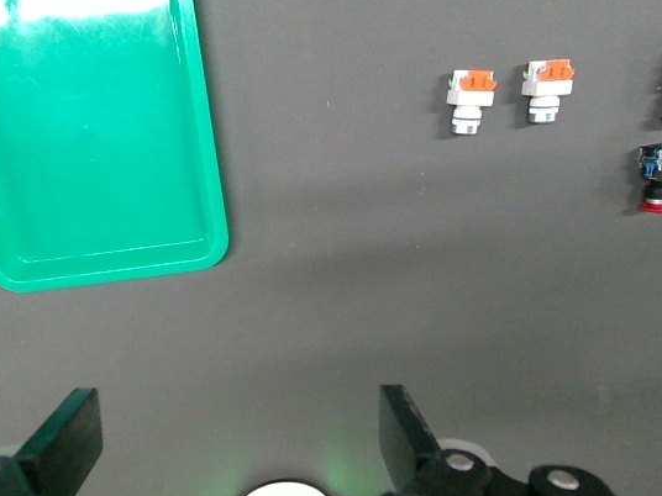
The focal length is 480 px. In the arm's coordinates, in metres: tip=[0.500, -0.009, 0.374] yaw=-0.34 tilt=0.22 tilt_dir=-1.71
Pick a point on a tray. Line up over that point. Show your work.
Tray: at (52, 46)
Where the gripper would land: (246, 192)
Error right in the picture ~ -0.186 m
Error up in the picture ~ 0.153 m
Picture right, in the arm's axes = (cos(yaw), sin(yaw)) = (cos(-0.34), sin(-0.34)) = (0.943, -0.333)
Picture up, in the arm's axes = (-sin(yaw), cos(yaw)) = (0.333, 0.943)
Move = error right * picture right + error up * picture up = -0.186 * (0.943, -0.333) + 0.153 * (0.333, 0.943) = (-0.124, 0.206) m
Goal = tip + move = (0.500, -0.009) + (-0.124, 0.206) = (0.376, 0.197) m
Distance to move = sqrt((-0.124)**2 + 0.206**2) = 0.240 m
Lined up to begin with (within 0.02 m)? 0.240 >= 0.02, so no
